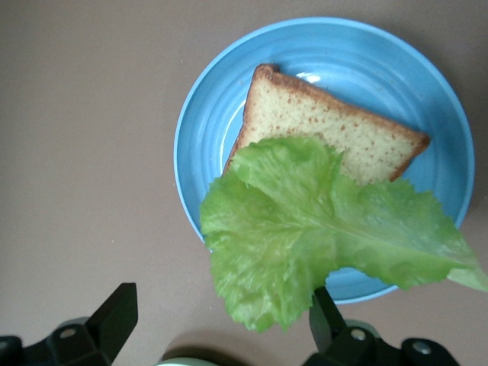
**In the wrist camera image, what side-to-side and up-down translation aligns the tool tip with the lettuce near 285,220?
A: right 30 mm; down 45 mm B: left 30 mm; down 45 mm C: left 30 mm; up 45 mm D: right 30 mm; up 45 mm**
D

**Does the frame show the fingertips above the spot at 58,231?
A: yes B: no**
B

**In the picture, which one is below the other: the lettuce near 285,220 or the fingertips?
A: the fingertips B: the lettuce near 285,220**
A

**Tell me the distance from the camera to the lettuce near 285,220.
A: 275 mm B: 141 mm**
B

